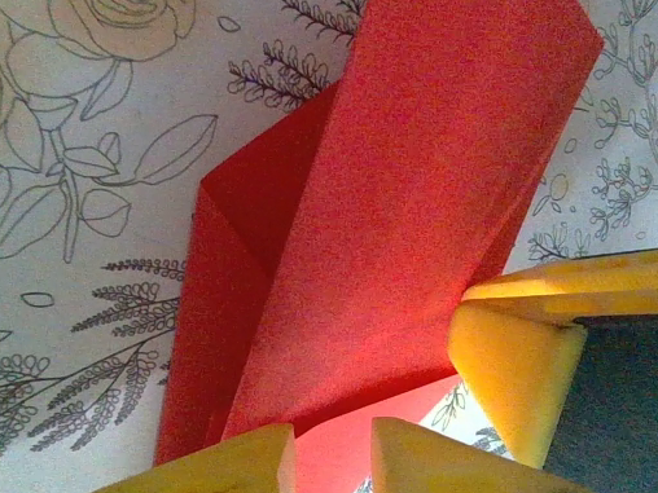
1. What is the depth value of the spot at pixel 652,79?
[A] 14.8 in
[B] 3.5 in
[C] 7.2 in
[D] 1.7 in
C
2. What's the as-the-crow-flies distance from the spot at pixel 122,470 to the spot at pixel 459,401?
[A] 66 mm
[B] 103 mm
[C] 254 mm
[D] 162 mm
B
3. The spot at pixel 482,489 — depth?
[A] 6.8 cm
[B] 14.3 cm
A
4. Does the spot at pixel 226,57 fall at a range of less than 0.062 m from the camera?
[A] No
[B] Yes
A
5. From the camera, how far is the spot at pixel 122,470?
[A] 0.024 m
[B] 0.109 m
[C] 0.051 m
B
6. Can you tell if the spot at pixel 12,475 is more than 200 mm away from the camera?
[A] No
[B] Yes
A
